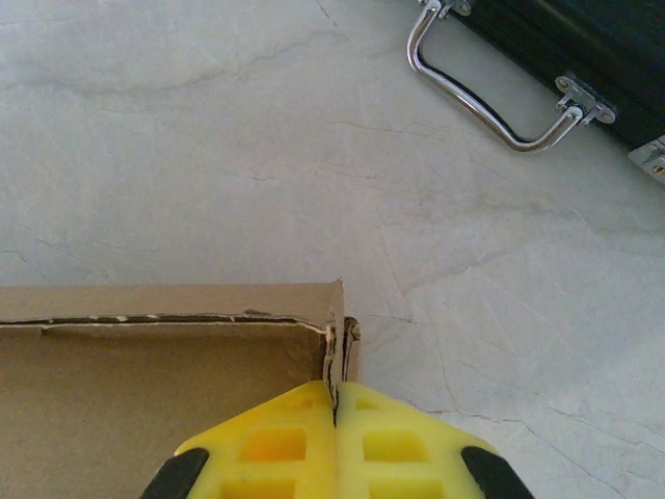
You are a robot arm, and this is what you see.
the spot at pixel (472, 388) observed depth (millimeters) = 232
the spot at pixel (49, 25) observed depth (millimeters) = 283
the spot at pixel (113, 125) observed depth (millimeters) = 271
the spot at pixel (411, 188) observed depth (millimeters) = 245
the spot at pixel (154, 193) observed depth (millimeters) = 264
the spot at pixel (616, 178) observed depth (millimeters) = 231
